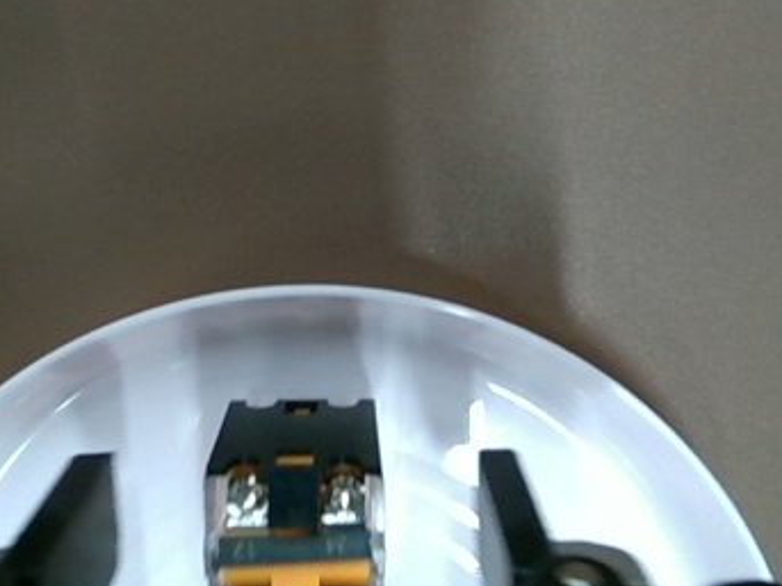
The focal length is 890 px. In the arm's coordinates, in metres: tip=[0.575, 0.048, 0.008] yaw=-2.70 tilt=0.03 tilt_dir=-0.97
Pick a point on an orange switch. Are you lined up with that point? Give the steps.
Orange switch: pixel (295, 550)
Going straight down, the gripper lands at: (294, 486)
Gap right in the picture ≈ 0.002 m
Gap up in the picture ≈ 0.002 m
Picture right, in the arm's axes = (cos(yaw), sin(yaw)) = (cos(-2.70), sin(-2.70)) = (-0.904, -0.427)
Picture up, in the arm's axes = (-sin(yaw), cos(yaw)) = (0.427, -0.904)
Move = gap right · picture right + gap up · picture up = 0.002 · (-0.904, -0.427) + 0.002 · (0.427, -0.904) = (-0.001, -0.003) m
Goal = tip + move = (0.575, 0.048) + (-0.001, -0.003) = (0.574, 0.045) m
Length of the move = √((-0.001)² + (-0.003)²) = 0.003 m
Lined up (within 0.02 m)? 0.003 < 0.02, so yes
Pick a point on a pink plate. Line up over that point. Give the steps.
Pink plate: pixel (5, 448)
Going straight down, the gripper lands at: (294, 486)
Gap right in the picture ≈ -0.053 m
Gap up in the picture ≈ 0.010 m
Picture right, in the arm's axes = (cos(yaw), sin(yaw)) = (cos(-2.70), sin(-2.70)) = (-0.904, -0.427)
Picture up, in the arm's axes = (-sin(yaw), cos(yaw)) = (0.427, -0.904)
Move = gap right · picture right + gap up · picture up = -0.053 · (-0.904, -0.427) + 0.010 · (0.427, -0.904) = (0.052, 0.014) m
Goal = tip + move = (0.575, 0.048) + (0.052, 0.014) = (0.627, 0.062) m
Length of the move = √(0.052² + 0.014²) = 0.054 m
Lined up already (within 0.02 m)? 0.054 ≥ 0.02, so no
